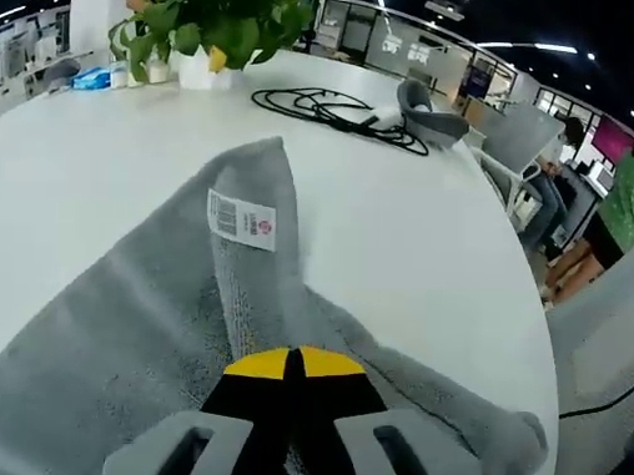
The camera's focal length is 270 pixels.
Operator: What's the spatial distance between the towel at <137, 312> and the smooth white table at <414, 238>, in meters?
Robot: ~0.230m.
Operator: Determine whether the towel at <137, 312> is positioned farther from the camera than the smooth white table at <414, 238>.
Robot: No.
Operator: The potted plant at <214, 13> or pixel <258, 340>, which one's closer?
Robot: Pixel <258, 340>.
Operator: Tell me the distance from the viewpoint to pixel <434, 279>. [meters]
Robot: ~0.205m.
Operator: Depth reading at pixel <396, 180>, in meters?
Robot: ~0.312m.
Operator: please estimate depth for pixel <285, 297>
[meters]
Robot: ~0.148m.
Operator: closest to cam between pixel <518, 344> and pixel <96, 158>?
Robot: Pixel <518, 344>.
